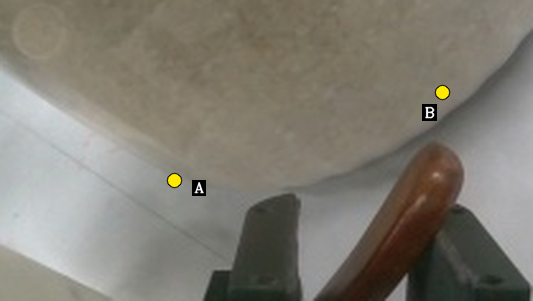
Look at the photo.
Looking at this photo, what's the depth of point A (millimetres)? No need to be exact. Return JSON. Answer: {"estimate_mm": 234}
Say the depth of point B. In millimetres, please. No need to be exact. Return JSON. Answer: {"estimate_mm": 133}
